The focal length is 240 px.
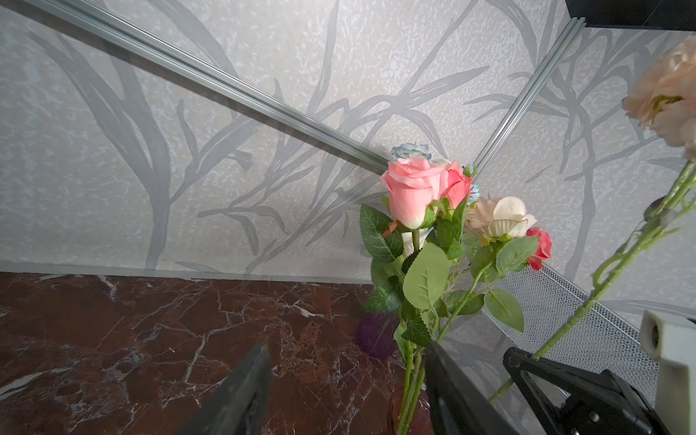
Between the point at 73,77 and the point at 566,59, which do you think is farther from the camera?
the point at 566,59

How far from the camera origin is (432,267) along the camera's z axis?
207mm

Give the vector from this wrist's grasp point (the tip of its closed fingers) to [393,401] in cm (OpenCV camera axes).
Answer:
(5.5, 14.8, 18.6)

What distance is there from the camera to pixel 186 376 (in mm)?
385

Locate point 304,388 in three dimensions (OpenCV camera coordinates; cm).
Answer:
(-8.1, 30.5, 46.3)

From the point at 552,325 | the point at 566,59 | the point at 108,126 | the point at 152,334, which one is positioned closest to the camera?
the point at 108,126

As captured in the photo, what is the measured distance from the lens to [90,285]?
423mm

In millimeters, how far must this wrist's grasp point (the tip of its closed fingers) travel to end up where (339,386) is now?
493

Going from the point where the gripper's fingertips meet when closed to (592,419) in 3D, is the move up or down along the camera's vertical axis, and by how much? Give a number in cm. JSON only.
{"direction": "down", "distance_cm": 10.1}

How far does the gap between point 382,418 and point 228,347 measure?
0.332 m

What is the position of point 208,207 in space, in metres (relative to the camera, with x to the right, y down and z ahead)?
(-0.293, -0.017, 0.518)

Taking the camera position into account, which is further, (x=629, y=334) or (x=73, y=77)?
(x=629, y=334)

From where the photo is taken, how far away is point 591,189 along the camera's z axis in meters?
0.627

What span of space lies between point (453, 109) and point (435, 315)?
606 millimetres

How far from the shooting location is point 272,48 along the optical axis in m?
0.422

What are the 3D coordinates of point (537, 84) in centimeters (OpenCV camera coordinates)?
(58.1, -37.7, 74.0)

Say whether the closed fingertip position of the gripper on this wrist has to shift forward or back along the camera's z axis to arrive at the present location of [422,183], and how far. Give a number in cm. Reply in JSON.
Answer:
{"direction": "forward", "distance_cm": 9.8}

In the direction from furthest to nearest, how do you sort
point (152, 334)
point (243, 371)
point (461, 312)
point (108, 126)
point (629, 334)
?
1. point (629, 334)
2. point (152, 334)
3. point (108, 126)
4. point (461, 312)
5. point (243, 371)

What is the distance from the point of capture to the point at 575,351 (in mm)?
571

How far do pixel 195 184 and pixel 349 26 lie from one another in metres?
0.412

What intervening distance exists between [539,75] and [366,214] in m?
0.857

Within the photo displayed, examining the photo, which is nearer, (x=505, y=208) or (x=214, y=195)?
(x=505, y=208)

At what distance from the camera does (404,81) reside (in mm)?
571

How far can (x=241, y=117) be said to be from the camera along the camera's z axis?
458 mm

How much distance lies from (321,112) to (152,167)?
1.081ft

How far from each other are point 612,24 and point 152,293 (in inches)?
49.24

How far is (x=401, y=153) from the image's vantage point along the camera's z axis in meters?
0.533
